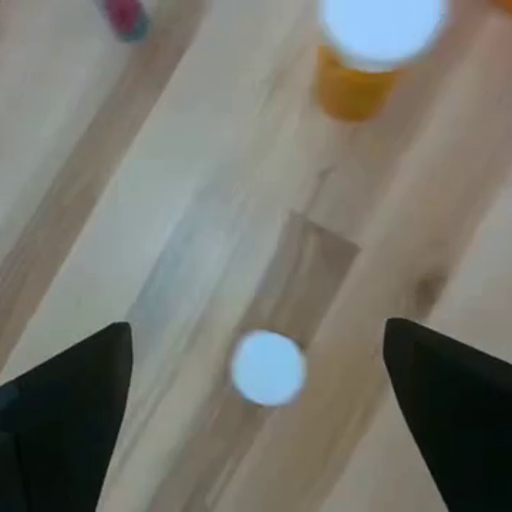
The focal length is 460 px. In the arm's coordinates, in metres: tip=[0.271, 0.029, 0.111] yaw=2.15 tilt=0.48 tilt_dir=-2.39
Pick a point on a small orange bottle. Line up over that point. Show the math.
Small orange bottle: at (268, 366)
Going straight down, the gripper lands at: (256, 332)
Gap right in the picture ≈ 0.005 m
Gap up in the picture ≈ -0.011 m
Picture right, in the arm's axes = (cos(yaw), sin(yaw)) = (cos(2.15), sin(2.15)) = (-0.547, 0.837)
Picture up, in the arm's axes = (-sin(yaw), cos(yaw)) = (-0.837, -0.547)
Move = gap right × picture right + gap up × picture up = 0.005 × (-0.547, 0.837) + (-0.011) × (-0.837, -0.547) = (0.006, 0.010) m
New position = tip + move = (0.271, 0.029) + (0.006, 0.010) = (0.277, 0.039) m
Distance to move = √(0.006² + 0.010²) = 0.012 m
Lined up before moving (within 0.02 m)? 0.012 < 0.02, so yes
